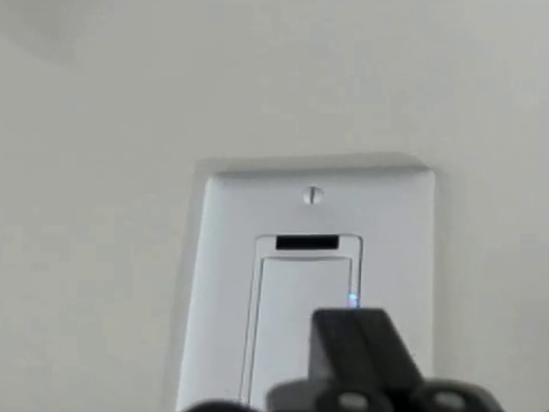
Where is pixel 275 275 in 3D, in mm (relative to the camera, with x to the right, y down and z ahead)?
(0, 22, 270)

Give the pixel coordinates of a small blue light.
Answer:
[353,299]

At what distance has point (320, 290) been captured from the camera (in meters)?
0.264

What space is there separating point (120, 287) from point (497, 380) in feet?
0.399

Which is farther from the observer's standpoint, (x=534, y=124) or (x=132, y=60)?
(x=132, y=60)

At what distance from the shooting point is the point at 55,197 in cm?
30.1

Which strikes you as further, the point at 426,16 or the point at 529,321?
the point at 426,16

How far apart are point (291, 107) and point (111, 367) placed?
0.111 meters

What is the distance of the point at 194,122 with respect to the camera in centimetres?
30.7

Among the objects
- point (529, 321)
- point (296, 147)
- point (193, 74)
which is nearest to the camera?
point (529, 321)

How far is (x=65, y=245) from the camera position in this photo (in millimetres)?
290

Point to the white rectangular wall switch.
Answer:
(302, 312)

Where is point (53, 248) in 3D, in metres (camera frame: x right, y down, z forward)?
(-0.077, 0.015, 0.290)

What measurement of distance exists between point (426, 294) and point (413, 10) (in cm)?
11.2

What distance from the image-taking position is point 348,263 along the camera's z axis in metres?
0.267

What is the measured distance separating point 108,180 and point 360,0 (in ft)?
0.373

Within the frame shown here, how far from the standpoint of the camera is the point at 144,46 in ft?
1.078

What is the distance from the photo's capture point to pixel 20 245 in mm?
293

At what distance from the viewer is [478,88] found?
295 millimetres
